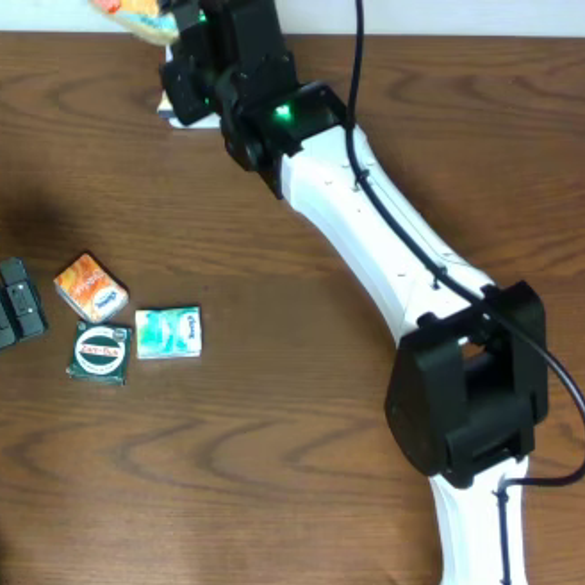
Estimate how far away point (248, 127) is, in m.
0.632
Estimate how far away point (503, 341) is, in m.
0.552
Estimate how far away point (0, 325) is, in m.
0.648
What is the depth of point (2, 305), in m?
0.645
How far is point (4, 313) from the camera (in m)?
0.646
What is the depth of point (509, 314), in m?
0.506
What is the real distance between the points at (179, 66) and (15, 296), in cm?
26.7
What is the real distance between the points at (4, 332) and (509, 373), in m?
0.375
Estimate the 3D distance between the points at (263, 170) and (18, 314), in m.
0.229
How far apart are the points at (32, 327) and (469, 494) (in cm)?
35.5
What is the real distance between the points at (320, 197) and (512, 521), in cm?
28.0
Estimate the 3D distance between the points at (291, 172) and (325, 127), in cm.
4.4
